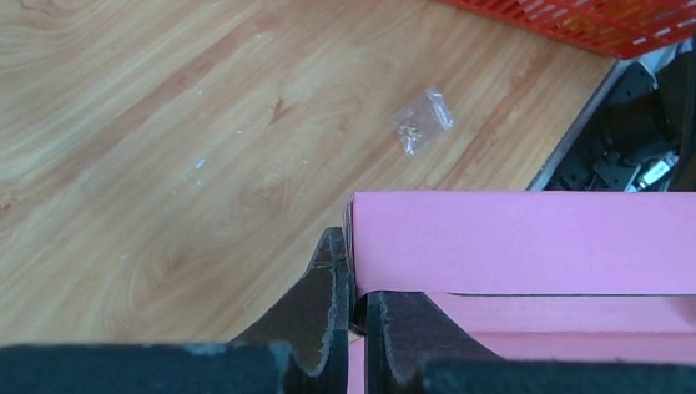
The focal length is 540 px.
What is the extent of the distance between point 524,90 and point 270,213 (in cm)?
28.8

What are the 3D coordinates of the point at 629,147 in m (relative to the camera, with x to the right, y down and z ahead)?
(0.279, -0.049, 0.524)

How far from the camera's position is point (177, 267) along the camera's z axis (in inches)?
14.39

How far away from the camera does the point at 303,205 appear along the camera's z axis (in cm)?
41.0

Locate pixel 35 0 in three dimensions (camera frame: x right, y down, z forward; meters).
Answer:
(-0.211, -0.133, 0.364)

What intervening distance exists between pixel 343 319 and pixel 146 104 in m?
0.332

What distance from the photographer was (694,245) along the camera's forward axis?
0.333 ft

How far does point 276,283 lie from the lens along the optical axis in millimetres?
389

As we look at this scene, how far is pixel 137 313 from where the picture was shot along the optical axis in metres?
0.351

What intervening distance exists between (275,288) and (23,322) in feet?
0.507

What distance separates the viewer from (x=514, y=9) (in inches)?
19.30

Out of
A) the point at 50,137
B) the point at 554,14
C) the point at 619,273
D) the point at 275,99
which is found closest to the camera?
the point at 619,273

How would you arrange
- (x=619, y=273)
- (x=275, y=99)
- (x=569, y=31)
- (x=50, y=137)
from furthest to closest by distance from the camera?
(x=569, y=31) > (x=275, y=99) > (x=50, y=137) > (x=619, y=273)

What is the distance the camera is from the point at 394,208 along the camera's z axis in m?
0.109

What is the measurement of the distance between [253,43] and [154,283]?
19.5 cm

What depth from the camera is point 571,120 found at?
54.1cm

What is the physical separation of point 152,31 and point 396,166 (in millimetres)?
213

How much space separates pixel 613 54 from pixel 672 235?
1.748 feet

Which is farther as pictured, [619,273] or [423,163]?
[423,163]

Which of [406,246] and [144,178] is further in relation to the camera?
[144,178]

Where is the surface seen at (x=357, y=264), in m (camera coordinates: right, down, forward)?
(0.002, 0.013, 0.106)

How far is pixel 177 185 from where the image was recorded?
1.235 ft

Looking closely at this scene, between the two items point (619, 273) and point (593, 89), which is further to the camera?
point (593, 89)
